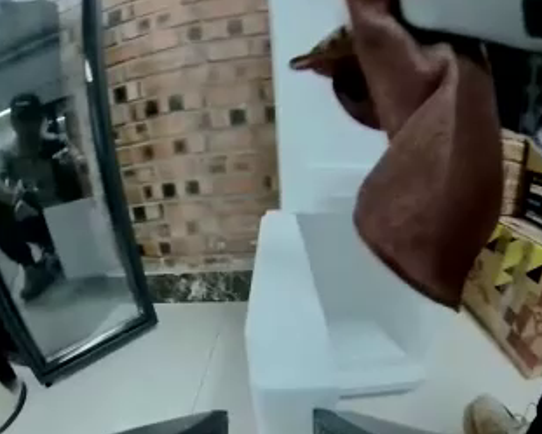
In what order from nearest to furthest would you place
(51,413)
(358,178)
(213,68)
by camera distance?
(358,178), (51,413), (213,68)

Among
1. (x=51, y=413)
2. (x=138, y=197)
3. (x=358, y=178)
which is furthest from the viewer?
(x=138, y=197)

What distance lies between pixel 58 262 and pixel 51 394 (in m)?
0.348

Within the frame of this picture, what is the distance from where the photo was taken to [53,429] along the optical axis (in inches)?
13.87

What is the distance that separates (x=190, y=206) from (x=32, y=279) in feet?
1.543

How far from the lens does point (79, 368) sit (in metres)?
0.529

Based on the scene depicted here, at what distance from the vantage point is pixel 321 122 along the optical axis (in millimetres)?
336

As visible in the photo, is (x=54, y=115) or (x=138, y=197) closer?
(x=54, y=115)

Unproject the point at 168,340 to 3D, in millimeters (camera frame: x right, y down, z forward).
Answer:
(-296, 342, 654)

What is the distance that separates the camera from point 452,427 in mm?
345

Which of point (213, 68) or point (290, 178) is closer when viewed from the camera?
point (290, 178)

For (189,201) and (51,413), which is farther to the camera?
(189,201)

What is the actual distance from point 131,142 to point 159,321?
1.830 feet

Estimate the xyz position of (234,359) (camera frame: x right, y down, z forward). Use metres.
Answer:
(-0.092, 0.351, 0.579)

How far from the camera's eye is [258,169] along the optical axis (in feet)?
2.435

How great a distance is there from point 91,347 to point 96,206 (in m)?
0.380

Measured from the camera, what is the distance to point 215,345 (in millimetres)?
630

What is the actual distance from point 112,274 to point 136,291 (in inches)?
3.31

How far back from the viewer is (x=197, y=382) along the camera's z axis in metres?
0.511

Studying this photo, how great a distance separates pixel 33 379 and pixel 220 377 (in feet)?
1.839

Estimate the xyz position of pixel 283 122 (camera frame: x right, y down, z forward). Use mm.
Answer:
(15, -113, 318)

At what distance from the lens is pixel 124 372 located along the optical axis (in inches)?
21.17

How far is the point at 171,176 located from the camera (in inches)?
29.91
